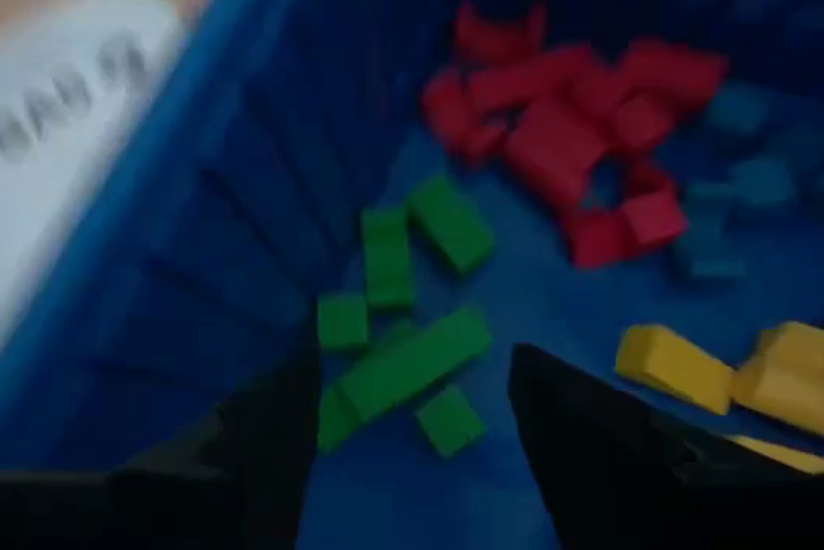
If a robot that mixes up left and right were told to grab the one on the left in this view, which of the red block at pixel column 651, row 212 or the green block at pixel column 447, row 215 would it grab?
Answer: the red block
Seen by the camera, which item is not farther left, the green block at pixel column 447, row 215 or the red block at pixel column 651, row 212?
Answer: the red block
